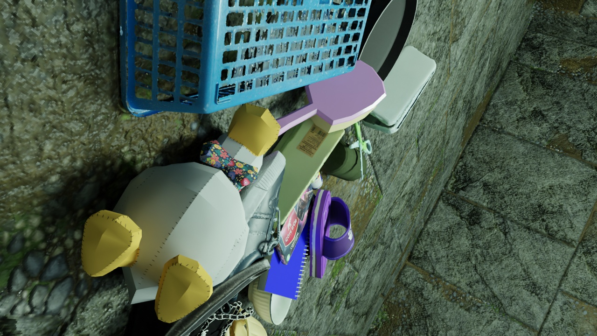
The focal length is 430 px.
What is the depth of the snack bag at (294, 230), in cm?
75.4
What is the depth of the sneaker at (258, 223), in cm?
59.8
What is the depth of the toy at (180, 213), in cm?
47.9
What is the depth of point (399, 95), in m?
0.924
